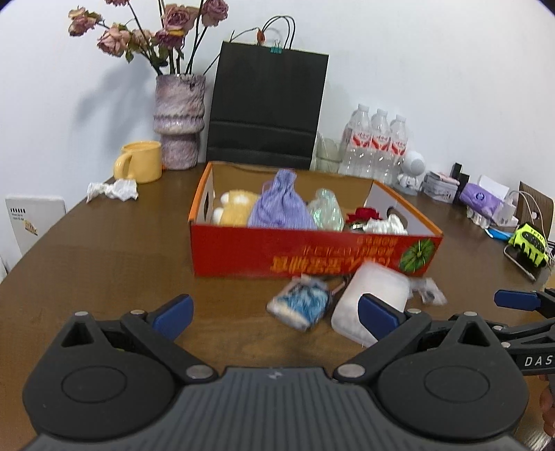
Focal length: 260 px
Q: Give me the range from the camera to the red box seen at (x=312, y=250).
A: About 28.2 centimetres
Q: Can you tell how far the yellow plush seen at (x=236, y=208) is from the camera?
A: About 32.8 centimetres
Q: distance from camera to point (x=279, y=53)?
A: About 49.5 centimetres
Q: which is deeper point (x=367, y=100) or point (x=445, y=312)
A: Point (x=367, y=100)
Q: Farther one, point (x=118, y=51) or point (x=227, y=34)?
A: Point (x=227, y=34)
Q: From the camera, how far is point (x=350, y=139)?
A: About 66.3 centimetres
Q: depth from camera for point (x=468, y=295)
A: About 31.0 centimetres
